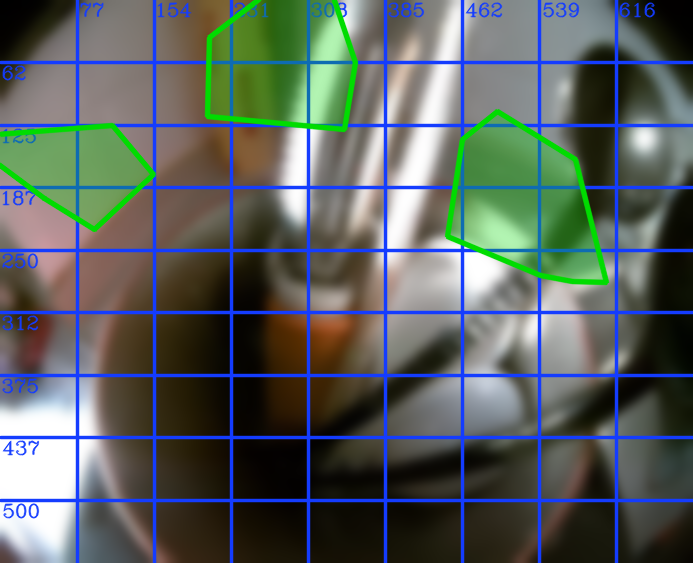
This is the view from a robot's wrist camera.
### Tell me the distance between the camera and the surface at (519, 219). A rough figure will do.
~0.35 m

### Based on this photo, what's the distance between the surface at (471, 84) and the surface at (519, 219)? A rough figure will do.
~0.23 m

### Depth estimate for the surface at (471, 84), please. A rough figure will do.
~0.26 m

